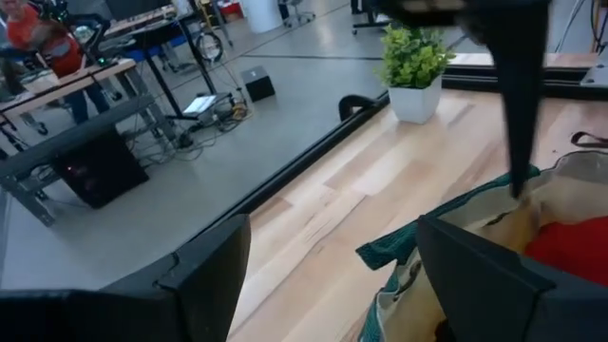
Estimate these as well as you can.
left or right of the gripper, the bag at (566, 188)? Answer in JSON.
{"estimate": "right"}
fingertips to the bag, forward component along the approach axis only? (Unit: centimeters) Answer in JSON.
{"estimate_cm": 8.3}
